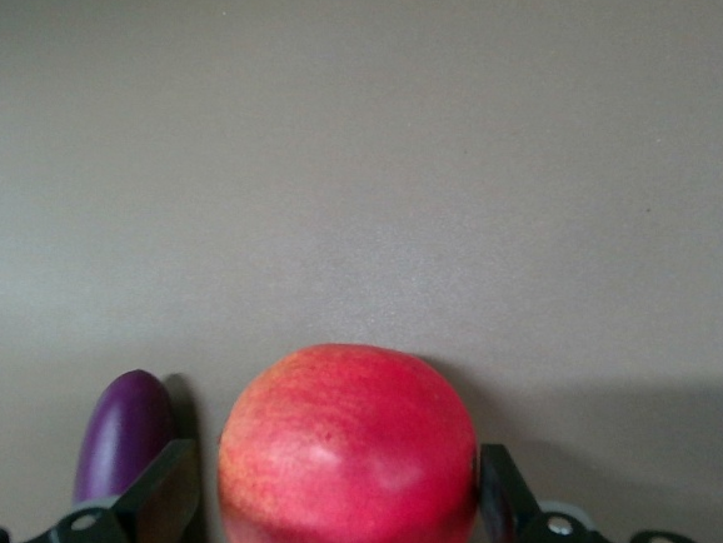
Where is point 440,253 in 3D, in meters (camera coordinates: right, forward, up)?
(0.031, 0.189, 0.007)

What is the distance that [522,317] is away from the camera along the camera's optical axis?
6.88 inches

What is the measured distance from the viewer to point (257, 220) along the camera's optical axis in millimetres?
222

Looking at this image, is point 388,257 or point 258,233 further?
point 258,233

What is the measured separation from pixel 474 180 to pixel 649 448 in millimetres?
112

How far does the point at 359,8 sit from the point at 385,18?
0.01 m

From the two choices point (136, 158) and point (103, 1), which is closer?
point (136, 158)

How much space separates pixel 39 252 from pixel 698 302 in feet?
1.02

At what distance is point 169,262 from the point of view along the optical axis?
0.777 feet

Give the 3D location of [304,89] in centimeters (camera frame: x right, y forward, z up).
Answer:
(-2.6, 22.3, 8.3)

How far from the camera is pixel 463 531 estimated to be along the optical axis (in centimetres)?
13.5

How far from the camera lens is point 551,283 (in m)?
0.17

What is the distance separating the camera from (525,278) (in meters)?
0.18

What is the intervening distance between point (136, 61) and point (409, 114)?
0.16 m

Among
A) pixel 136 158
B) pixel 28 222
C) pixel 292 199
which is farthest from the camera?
pixel 28 222

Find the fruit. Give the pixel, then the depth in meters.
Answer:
(348, 458), 0.123 meters

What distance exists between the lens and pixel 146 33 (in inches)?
10.45

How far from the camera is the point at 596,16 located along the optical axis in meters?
0.18
